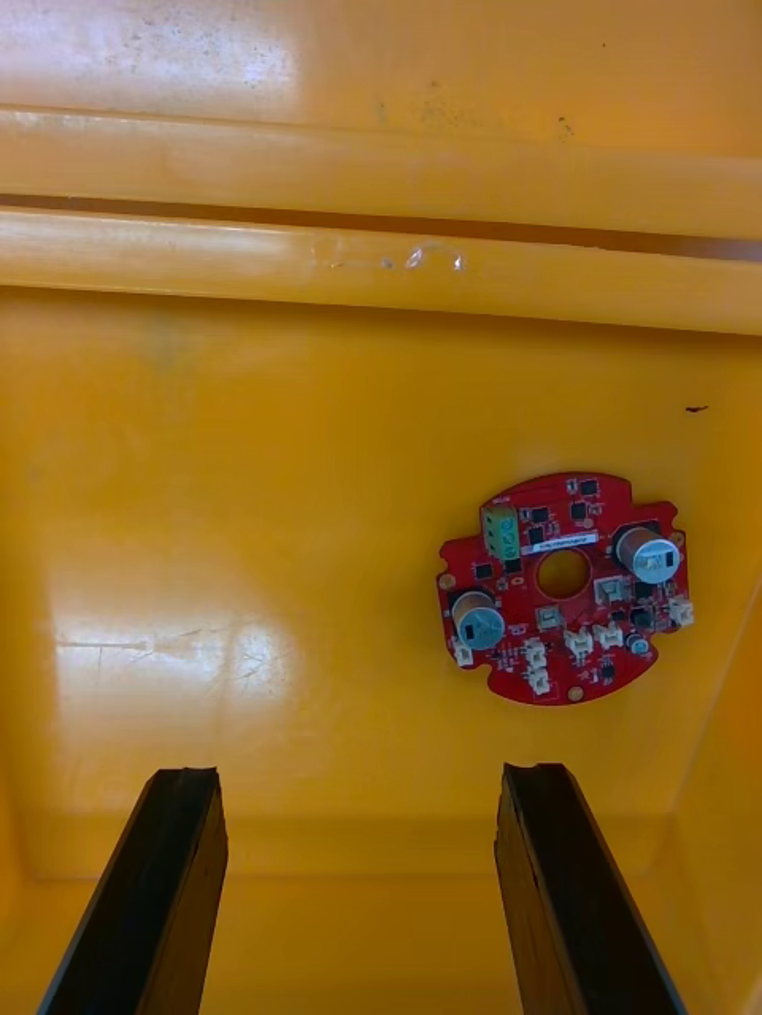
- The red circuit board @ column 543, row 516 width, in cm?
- I'd estimate 9.1cm.
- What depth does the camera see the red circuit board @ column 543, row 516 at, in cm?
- Roughly 22.1cm from the viewpoint.
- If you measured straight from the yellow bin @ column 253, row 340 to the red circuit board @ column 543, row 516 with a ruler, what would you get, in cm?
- About 11.6cm apart.
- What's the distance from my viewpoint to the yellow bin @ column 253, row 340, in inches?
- The depth is 7.8in.
